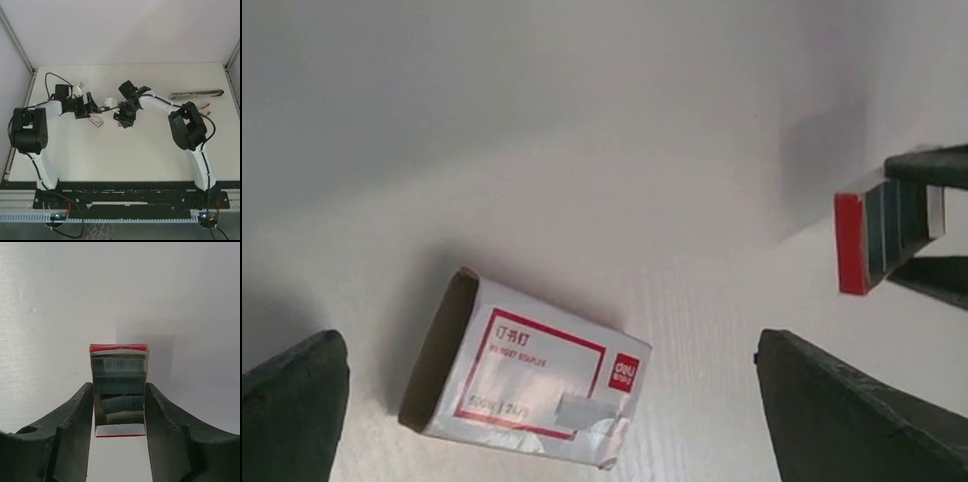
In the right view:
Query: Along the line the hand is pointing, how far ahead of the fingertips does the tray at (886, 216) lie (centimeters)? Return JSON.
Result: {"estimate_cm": 8.8}
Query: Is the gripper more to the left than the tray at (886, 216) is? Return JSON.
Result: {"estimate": true}
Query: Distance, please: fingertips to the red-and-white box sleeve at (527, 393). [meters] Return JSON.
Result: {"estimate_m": 0.032}
